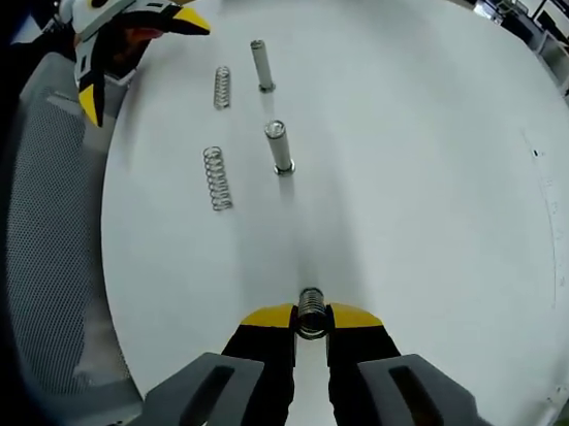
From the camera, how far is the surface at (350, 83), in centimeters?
Looks like 18.2 centimeters.
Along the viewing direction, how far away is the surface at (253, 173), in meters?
0.169 meters.
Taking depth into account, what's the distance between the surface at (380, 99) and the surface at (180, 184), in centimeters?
Around 20.0 centimeters.
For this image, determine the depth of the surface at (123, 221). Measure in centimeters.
Approximately 17.5 centimeters.
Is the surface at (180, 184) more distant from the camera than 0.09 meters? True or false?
true
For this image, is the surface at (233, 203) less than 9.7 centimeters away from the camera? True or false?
false
